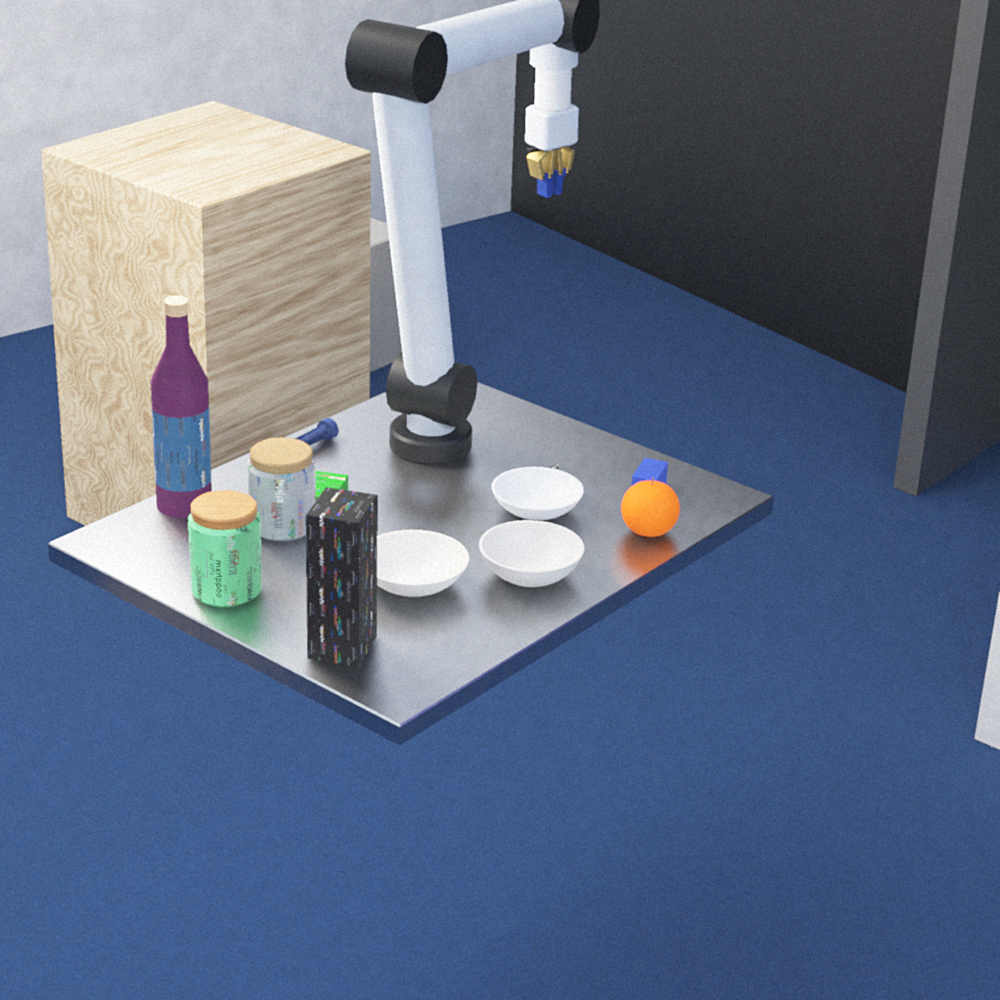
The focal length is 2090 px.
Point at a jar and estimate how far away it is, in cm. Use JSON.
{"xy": [225, 548], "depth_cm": 257.2}
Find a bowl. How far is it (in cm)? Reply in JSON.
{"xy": [418, 562], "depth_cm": 272.0}
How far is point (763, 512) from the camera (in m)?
2.928
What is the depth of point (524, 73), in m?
6.120
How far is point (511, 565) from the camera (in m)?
2.728
